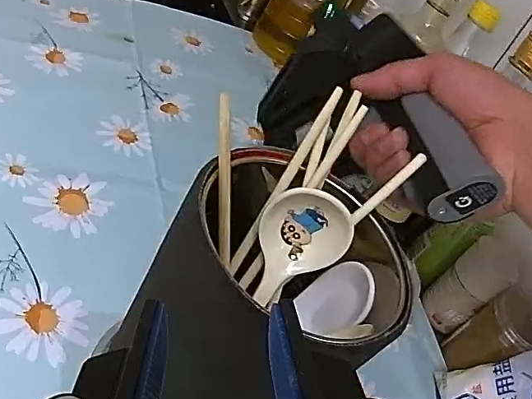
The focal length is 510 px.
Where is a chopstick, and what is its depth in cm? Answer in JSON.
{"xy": [225, 191], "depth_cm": 21.5}
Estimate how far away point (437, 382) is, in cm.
39.2
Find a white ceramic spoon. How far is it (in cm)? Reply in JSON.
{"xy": [307, 228], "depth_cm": 23.7}
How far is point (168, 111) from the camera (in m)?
0.52
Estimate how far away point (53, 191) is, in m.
0.38
